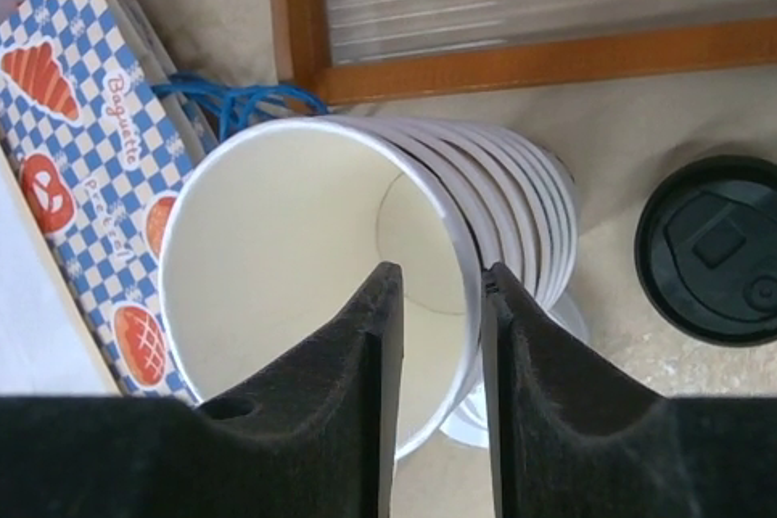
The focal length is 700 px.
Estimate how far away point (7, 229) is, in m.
0.452
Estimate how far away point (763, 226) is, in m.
0.311
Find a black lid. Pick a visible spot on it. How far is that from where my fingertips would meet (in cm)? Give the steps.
Where the fingertips would meet: at (441, 277), depth ~ 15.0 cm
Black lid: at (735, 251), depth ~ 31.5 cm
Ahead = object depth - fingertip depth = 31.5 - 15.0 = 16.5 cm
Right of the fingertips ~ 13.1 cm
Down from the fingertips ~ 0.5 cm
Total distance = sqrt(ahead**2 + right**2 + down**2) = sqrt(16.5**2 + 13.1**2 + 0.5**2) = 21.1 cm
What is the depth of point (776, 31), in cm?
31.1
